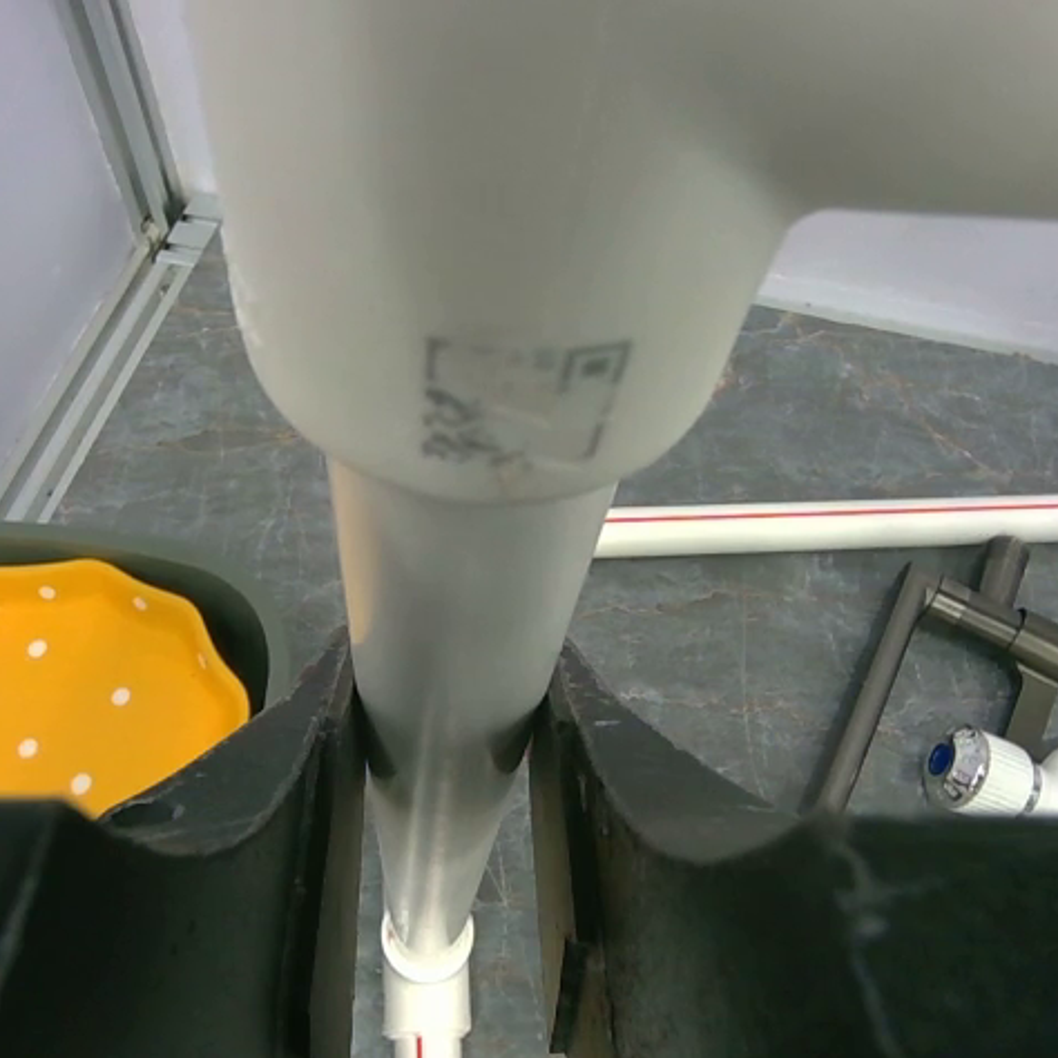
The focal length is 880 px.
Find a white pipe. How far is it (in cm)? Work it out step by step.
Location: (425, 987)
Edge pixels: (385, 993), (469, 993)
Apparent span = 469 - 385 = 84 px
Real span ≈ 3.1 cm
Distance from the camera = focal length × real span / apparent span = 880 × 3.1 / 84 = 32.5 cm
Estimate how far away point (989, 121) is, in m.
0.046
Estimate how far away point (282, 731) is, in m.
0.099
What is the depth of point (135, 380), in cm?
50.2
